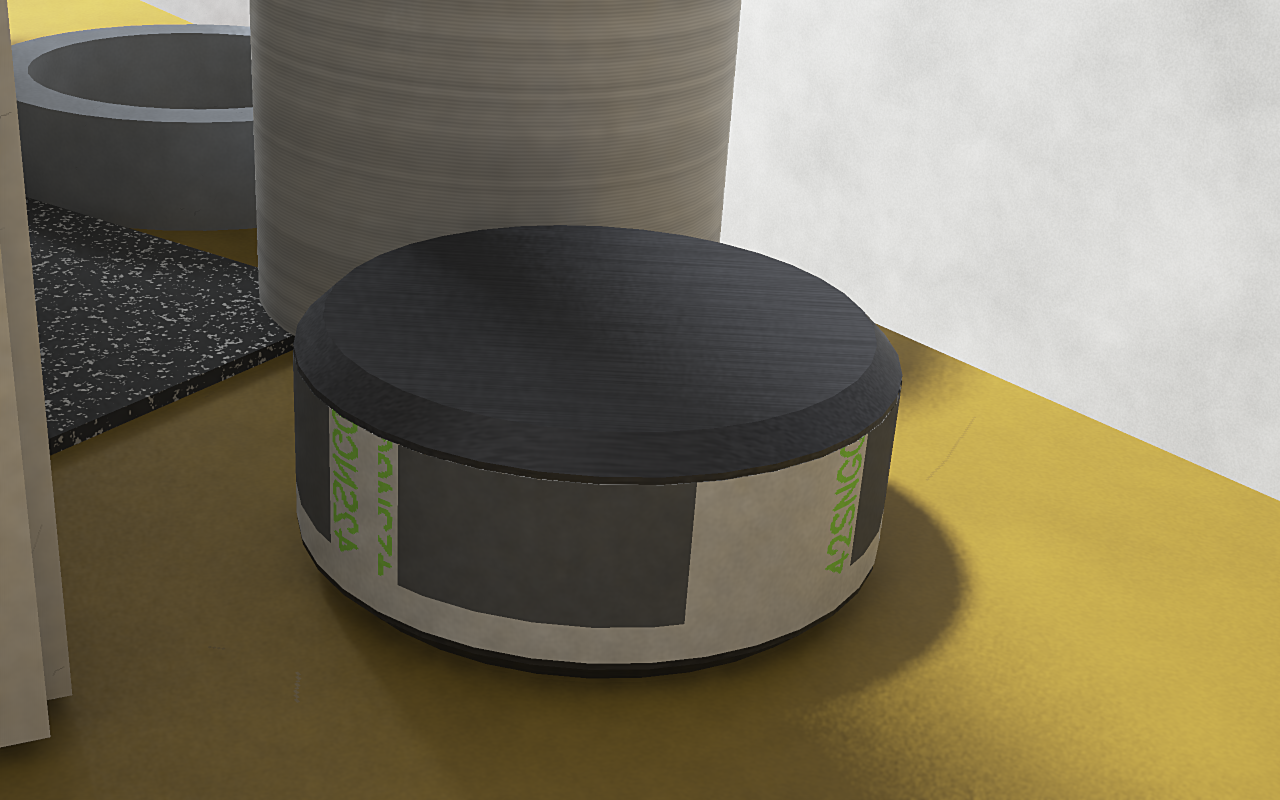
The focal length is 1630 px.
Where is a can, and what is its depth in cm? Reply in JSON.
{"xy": [592, 447], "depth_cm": 19.3}
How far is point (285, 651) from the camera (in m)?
0.209
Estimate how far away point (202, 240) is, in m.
0.348
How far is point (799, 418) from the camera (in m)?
0.202
